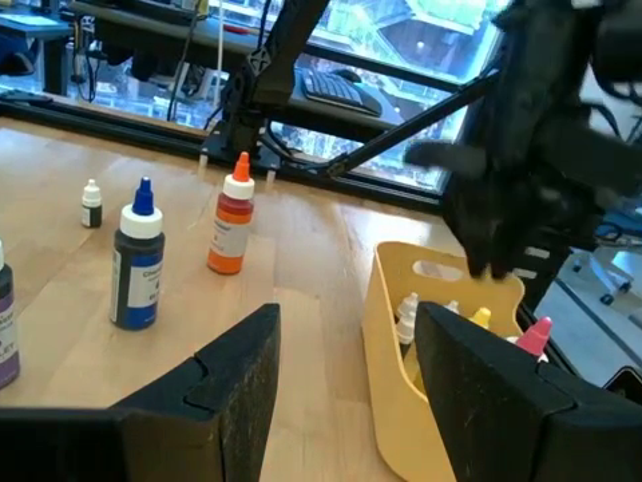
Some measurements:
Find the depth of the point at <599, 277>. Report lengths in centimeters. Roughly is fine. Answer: 284 cm
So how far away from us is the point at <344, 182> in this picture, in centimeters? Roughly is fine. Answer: 73 cm
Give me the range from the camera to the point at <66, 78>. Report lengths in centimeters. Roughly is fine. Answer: 201 cm
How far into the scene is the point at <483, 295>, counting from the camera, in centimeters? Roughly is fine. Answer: 42 cm
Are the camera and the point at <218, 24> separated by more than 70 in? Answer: no
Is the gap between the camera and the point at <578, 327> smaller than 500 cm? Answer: yes
